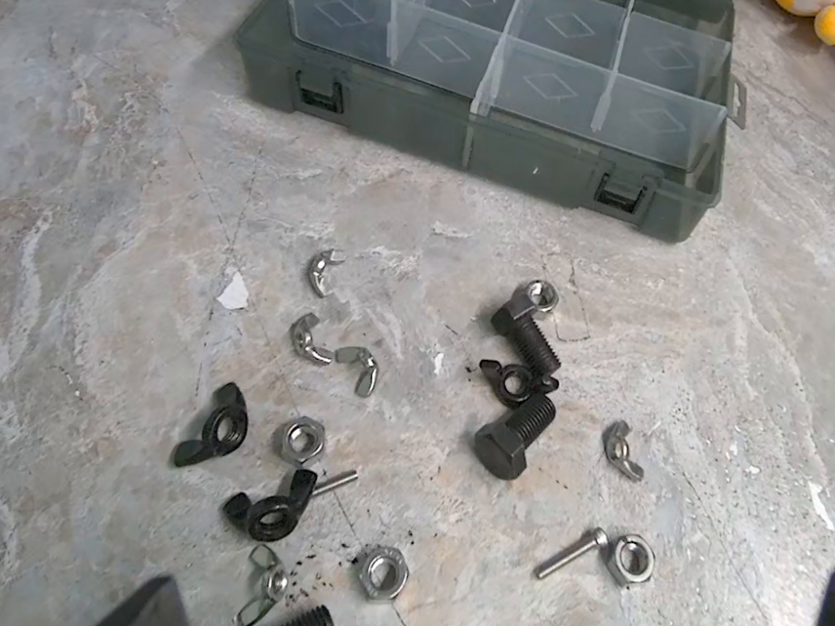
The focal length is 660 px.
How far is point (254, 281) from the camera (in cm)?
35.2
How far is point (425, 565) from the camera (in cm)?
28.7
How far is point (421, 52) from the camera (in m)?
0.435
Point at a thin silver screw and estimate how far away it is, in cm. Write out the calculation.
Location: (591, 540)
Endpoints: (537, 567), (606, 534)
Apparent size = sqrt((606 - 537)^2 + (567 - 534)^2) = 76 px
True size ≈ 3.5 cm
Depth = focal length * true size / apparent size = 660 * 3.5 / 76 = 30.4 cm
